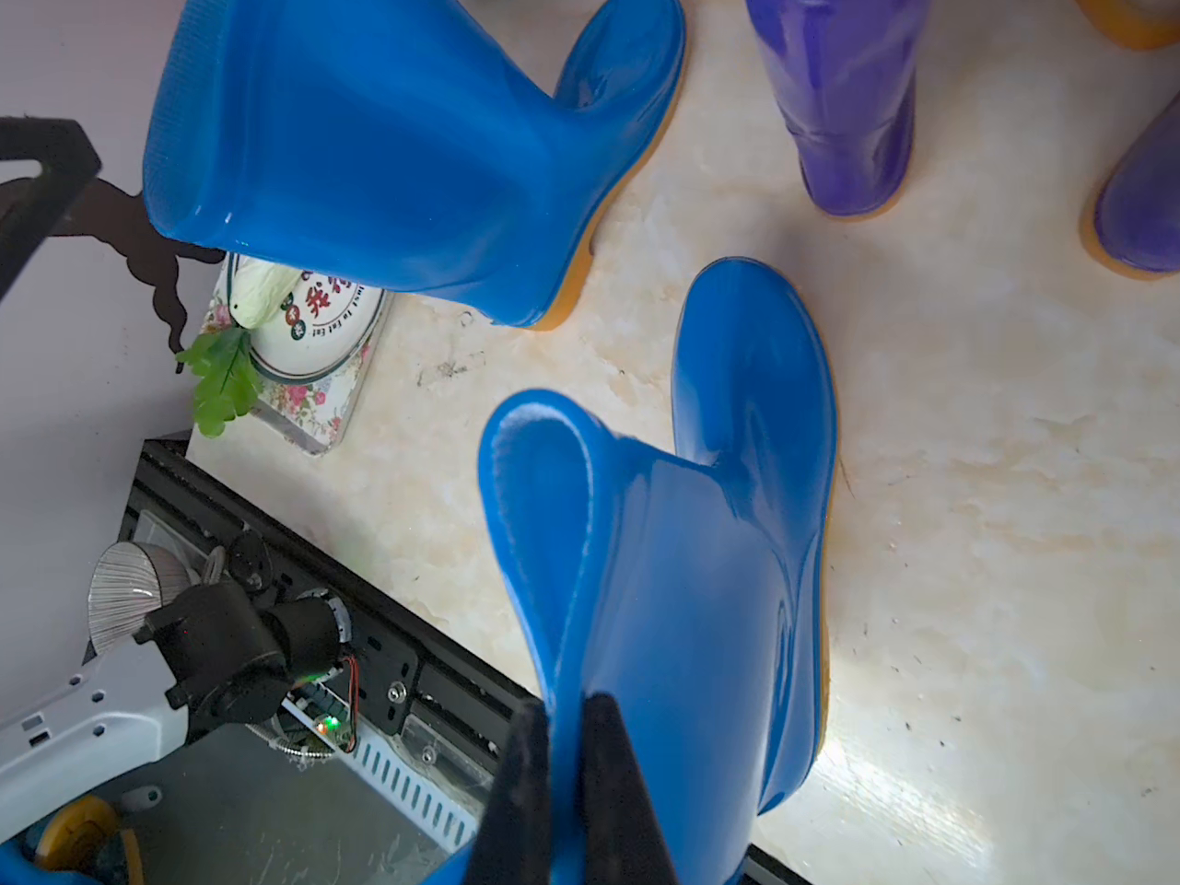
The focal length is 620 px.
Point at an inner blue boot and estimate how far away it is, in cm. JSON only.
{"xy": [356, 147], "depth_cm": 28.5}
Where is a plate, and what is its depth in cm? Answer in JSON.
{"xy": [320, 328], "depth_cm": 56.3}
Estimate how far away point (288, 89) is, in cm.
25.5
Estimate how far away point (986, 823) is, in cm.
33.6
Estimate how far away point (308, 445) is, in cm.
56.4
